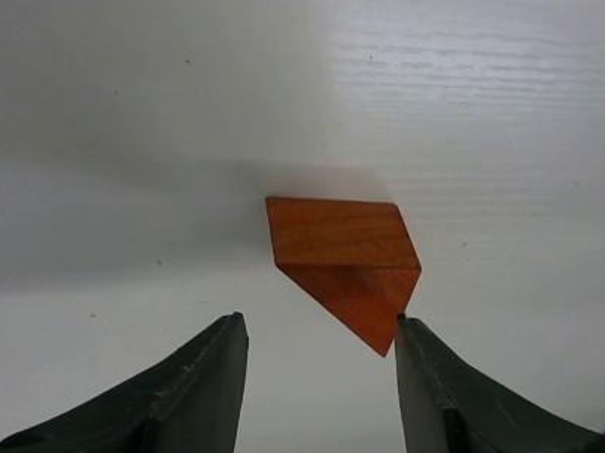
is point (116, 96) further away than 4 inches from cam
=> yes
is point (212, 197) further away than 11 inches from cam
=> no
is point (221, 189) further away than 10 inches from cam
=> no
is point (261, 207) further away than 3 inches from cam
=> yes
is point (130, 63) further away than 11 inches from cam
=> no
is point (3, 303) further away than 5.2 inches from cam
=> yes
